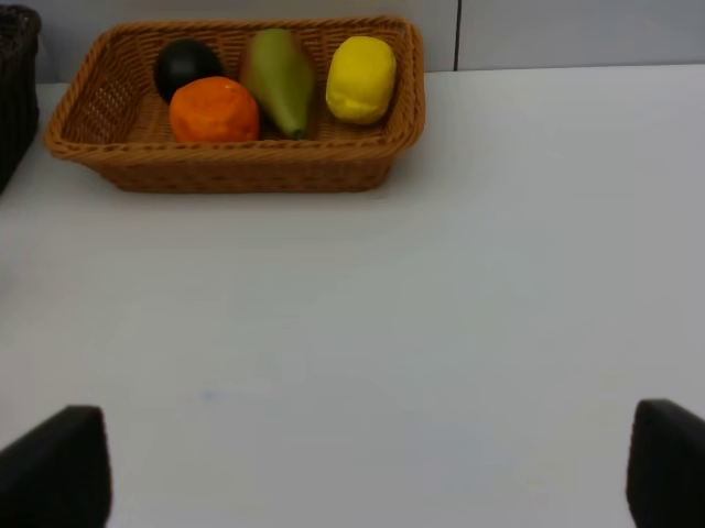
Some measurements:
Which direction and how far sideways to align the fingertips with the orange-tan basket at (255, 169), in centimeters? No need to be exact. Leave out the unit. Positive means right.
-8
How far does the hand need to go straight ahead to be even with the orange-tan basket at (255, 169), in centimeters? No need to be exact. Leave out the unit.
41
